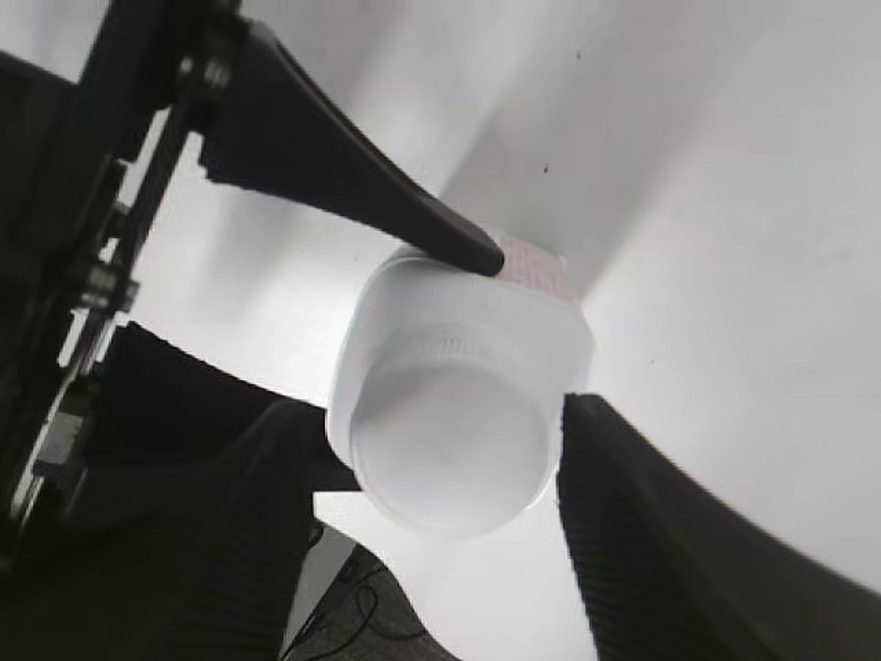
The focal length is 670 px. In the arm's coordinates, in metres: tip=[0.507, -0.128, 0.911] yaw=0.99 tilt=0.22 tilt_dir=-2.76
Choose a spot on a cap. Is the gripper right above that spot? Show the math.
Cap: pixel (448, 446)
Where the gripper would land: (444, 425)
Offset right in the image ≈ 0.001 m
Offset up in the image ≈ -0.004 m
Image right, in the arm's axes = (cos(yaw), sin(yaw)) = (cos(0.99), sin(0.99)) = (0.549, 0.836)
Image up, in the arm's axes = (-sin(yaw), cos(yaw)) = (-0.836, 0.549)
Move = offset right × image right + offset up × image up = 0.001 × (0.549, 0.836) + (-0.004) × (-0.836, 0.549) = (0.004, -0.001) m
New position = tip + move = (0.507, -0.128) + (0.004, -0.001) = (0.511, -0.129) m
Length of the move = √(0.004² + (-0.001)²) = 0.004 m
Lined up (within 0.02 m)? 0.004 < 0.02, so yes
